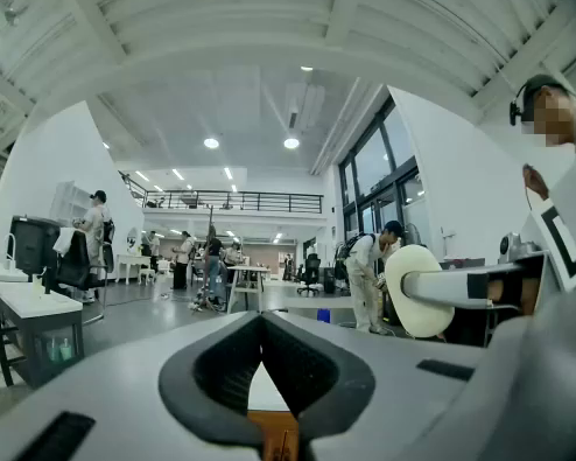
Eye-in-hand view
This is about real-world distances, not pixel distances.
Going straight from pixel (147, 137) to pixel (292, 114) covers 5.9 metres.
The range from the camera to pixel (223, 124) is 5.4 metres.
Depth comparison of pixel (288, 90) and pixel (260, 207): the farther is pixel (260, 207).
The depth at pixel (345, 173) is 6.3 metres.
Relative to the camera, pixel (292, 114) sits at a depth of 4.4 metres.
